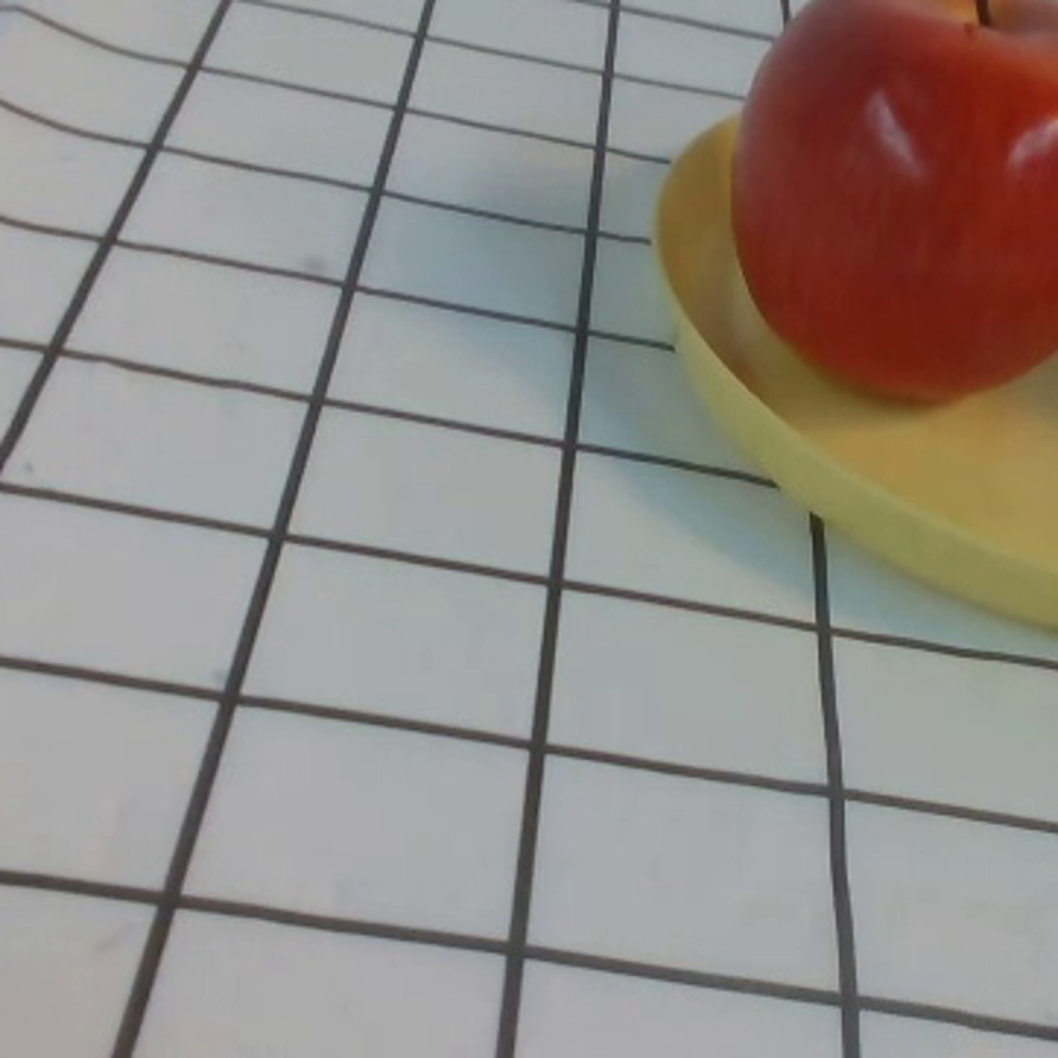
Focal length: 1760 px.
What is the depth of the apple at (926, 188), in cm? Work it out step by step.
True size ≈ 7.9 cm
Edge pixels: (811, 362), (1051, 2)
Apparent size = √((1051 - 811)² + (362 - 2)²) = 433 px
Distance from the camera = focal length × true size / apparent size = 1760 × 7.9 / 433 = 32.1 cm
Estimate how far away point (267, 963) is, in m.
0.240
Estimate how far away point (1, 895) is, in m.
0.241
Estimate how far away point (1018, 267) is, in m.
0.317
